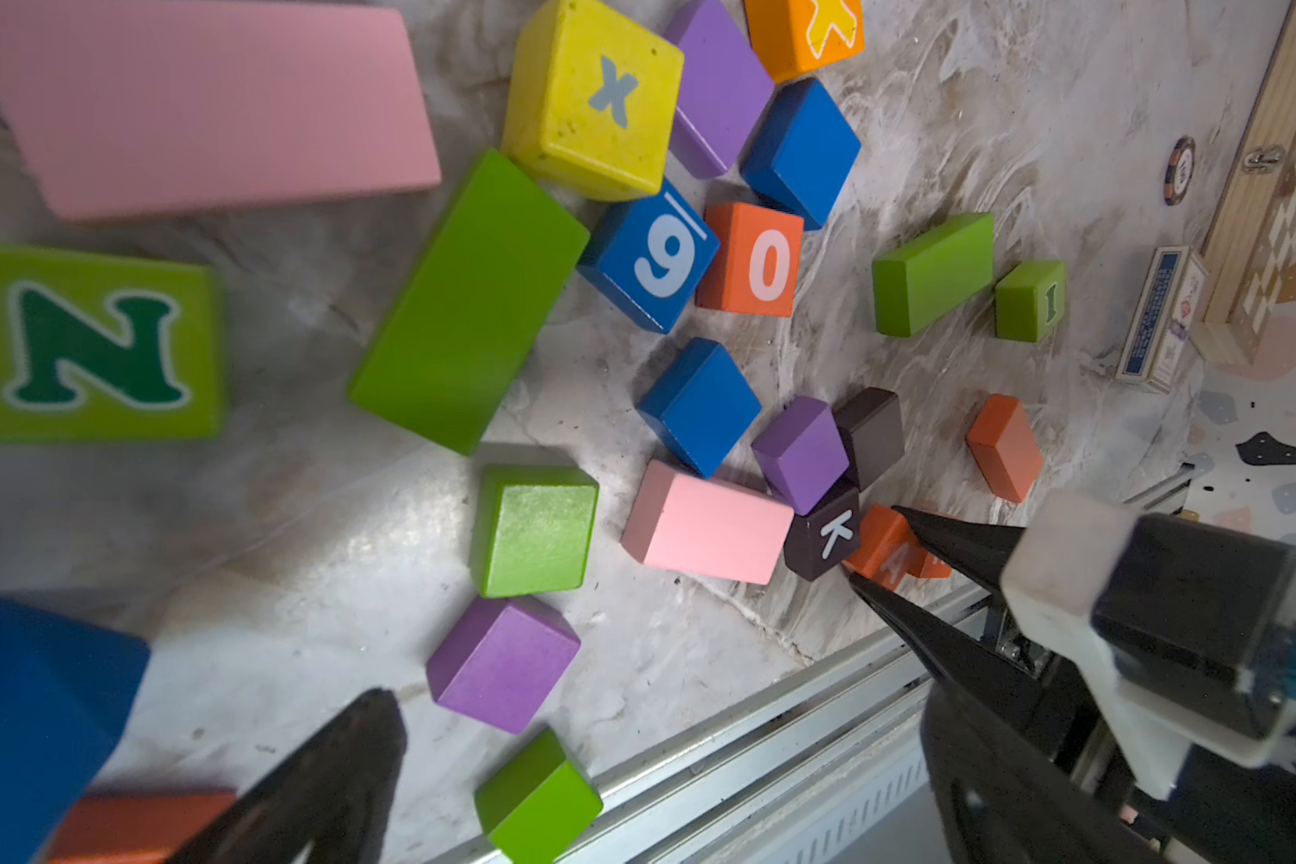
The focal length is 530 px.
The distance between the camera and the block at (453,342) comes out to 11.9 cm.
